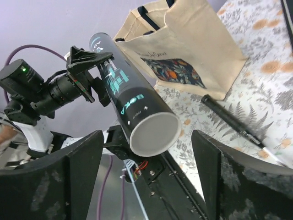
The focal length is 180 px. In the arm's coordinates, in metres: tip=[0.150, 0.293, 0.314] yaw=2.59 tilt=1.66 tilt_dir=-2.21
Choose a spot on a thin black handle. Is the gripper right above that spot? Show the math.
Thin black handle: pixel (229, 122)
Spot straight below the gripper: (267, 217)
Offset right in the picture ≈ 0.014 m (as if seen from straight overhead; perspective puts the point's pixel left of the landing spot)
Offset up in the picture ≈ 0.192 m
Picture right, in the arm's axes = (cos(yaw), sin(yaw)) = (cos(2.59), sin(2.59)) = (-0.852, 0.524)
Picture up, in the arm's axes = (-sin(yaw), cos(yaw)) = (-0.524, -0.852)
Move = offset right × picture right + offset up × picture up = 0.014 × (-0.852, 0.524) + 0.192 × (-0.524, -0.852) = (-0.113, -0.156) m
Goal = tip + move = (0.150, 0.293) + (-0.113, -0.156) = (0.037, 0.137) m
Distance to move = √((-0.113)² + (-0.156)²) = 0.193 m
Lined up (within 0.02 m)? 0.193 ≥ 0.02, so no
